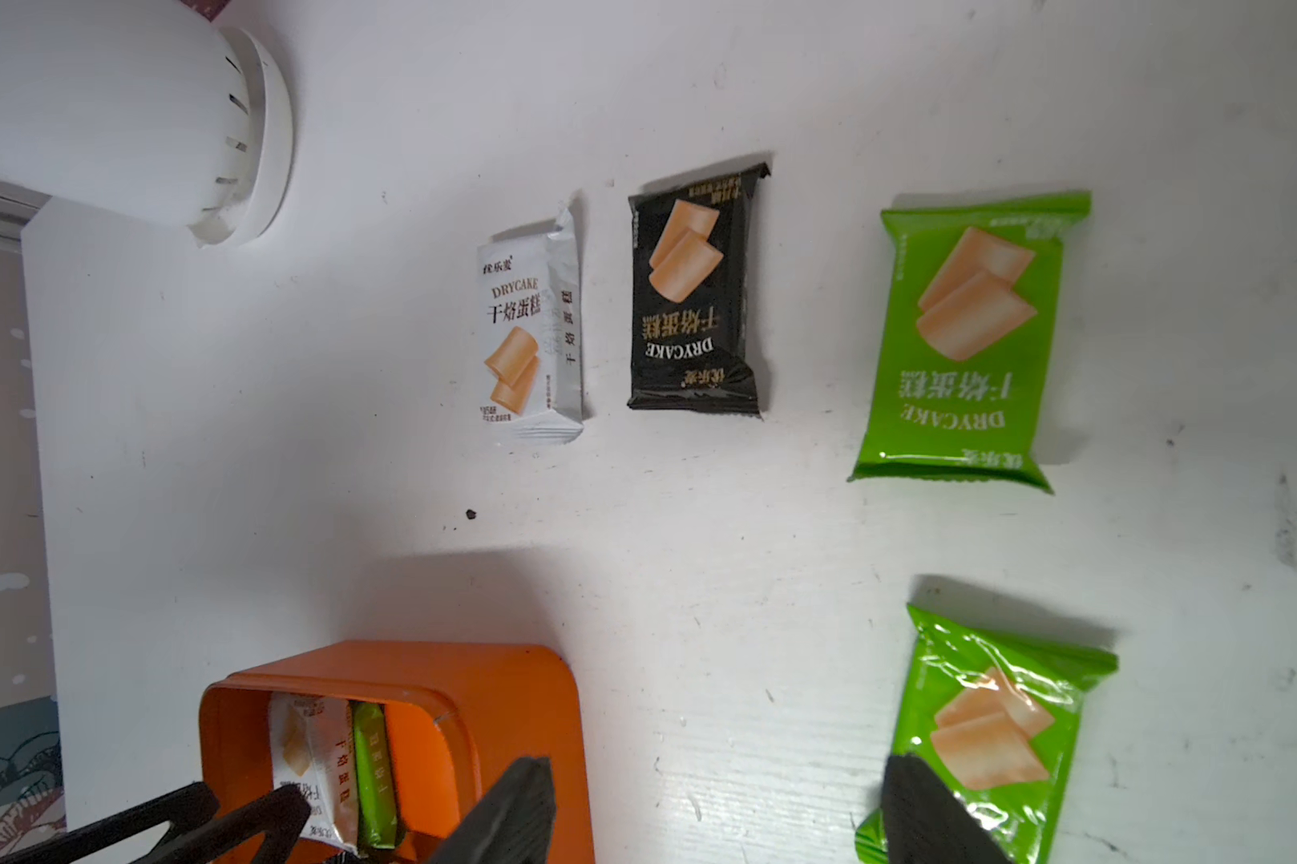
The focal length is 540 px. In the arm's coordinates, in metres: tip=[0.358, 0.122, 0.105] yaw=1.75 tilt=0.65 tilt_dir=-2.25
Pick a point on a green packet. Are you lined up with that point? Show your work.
Green packet: pixel (995, 689)
Where the gripper would land if lowered straight down: (839, 643)
Gap right in the picture ≈ 0.045 m
Gap up in the picture ≈ -0.002 m
Picture right, in the arm's axes = (cos(yaw), sin(yaw)) = (cos(1.75), sin(1.75)) = (-0.178, 0.984)
Picture up, in the arm's axes = (-sin(yaw), cos(yaw)) = (-0.984, -0.178)
Move = gap right × picture right + gap up × picture up = 0.045 × (-0.178, 0.984) + (-0.002) × (-0.984, -0.178) = (-0.006, 0.045) m
New position = tip + move = (0.358, 0.122) + (-0.006, 0.045) = (0.352, 0.167) m
Length of the move = √((-0.006)² + 0.045²) = 0.045 m
Lined up (within 0.02 m)? 0.045 ≥ 0.02, so no
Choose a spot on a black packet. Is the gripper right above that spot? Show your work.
Black packet: pixel (691, 372)
Where the gripper would land if lowered straight down: (839, 643)
Gap right in the picture ≈ -0.047 m
Gap up in the picture ≈ 0.086 m
Picture right, in the arm's axes = (cos(yaw), sin(yaw)) = (cos(1.75), sin(1.75)) = (-0.178, 0.984)
Picture up, in the arm's axes = (-sin(yaw), cos(yaw)) = (-0.984, -0.178)
Move = gap right × picture right + gap up × picture up = -0.047 × (-0.178, 0.984) + 0.086 × (-0.984, -0.178) = (-0.076, -0.062) m
New position = tip + move = (0.358, 0.122) + (-0.076, -0.062) = (0.282, 0.060) m
Length of the move = √((-0.076)² + (-0.062)²) = 0.098 m
Lined up (within 0.02 m)? 0.098 ≥ 0.02, so no
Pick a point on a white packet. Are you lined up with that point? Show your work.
White packet: pixel (531, 275)
Where the gripper would land if lowered straight down: (839, 643)
Gap right in the picture ≈ -0.121 m
Gap up in the picture ≈ 0.128 m
Picture right, in the arm's axes = (cos(yaw), sin(yaw)) = (cos(1.75), sin(1.75)) = (-0.178, 0.984)
Picture up, in the arm's axes = (-sin(yaw), cos(yaw)) = (-0.984, -0.178)
Move = gap right × picture right + gap up × picture up = -0.121 × (-0.178, 0.984) + 0.128 × (-0.984, -0.178) = (-0.104, -0.142) m
New position = tip + move = (0.358, 0.122) + (-0.104, -0.142) = (0.254, -0.020) m
Length of the move = √((-0.104)² + (-0.142)²) = 0.176 m
Lined up (within 0.02 m)? 0.176 ≥ 0.02, so no
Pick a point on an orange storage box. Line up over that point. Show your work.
Orange storage box: pixel (478, 703)
Where the gripper would land if lowered straight down: (839, 643)
Gap right in the picture ≈ -0.119 m
Gap up in the picture ≈ -0.024 m
Picture right, in the arm's axes = (cos(yaw), sin(yaw)) = (cos(1.75), sin(1.75)) = (-0.178, 0.984)
Picture up, in the arm's axes = (-sin(yaw), cos(yaw)) = (-0.984, -0.178)
Move = gap right × picture right + gap up × picture up = -0.119 × (-0.178, 0.984) + (-0.024) × (-0.984, -0.178) = (0.045, -0.113) m
New position = tip + move = (0.358, 0.122) + (0.045, -0.113) = (0.403, 0.009) m
Length of the move = √(0.045² + (-0.113)²) = 0.122 m
Already lined up (within 0.02 m)? 0.122 ≥ 0.02, so no
